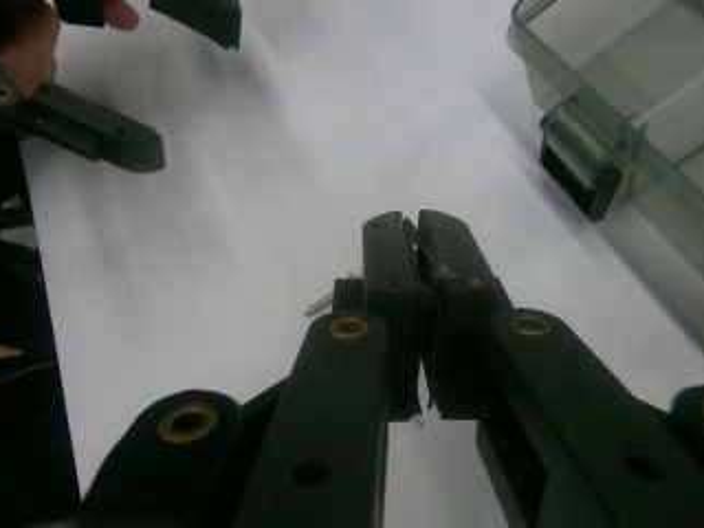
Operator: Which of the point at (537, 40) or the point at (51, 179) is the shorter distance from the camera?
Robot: point at (537, 40)
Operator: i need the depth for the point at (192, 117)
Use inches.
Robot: 9.5
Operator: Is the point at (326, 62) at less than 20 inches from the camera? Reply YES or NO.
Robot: YES
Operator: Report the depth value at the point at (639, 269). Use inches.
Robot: 5.2
